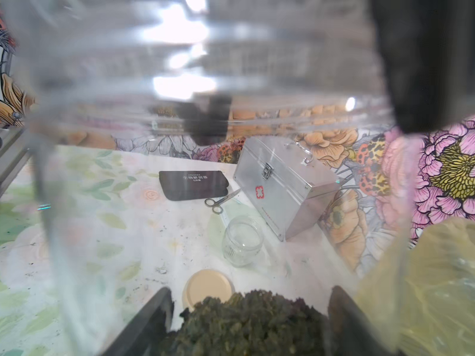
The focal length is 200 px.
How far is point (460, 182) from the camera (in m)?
0.385
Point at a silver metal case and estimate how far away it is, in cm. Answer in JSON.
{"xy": [284, 184], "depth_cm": 49.9}
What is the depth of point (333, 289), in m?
0.448
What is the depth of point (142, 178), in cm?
49.0
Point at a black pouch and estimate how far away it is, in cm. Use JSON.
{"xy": [193, 184], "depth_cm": 53.6}
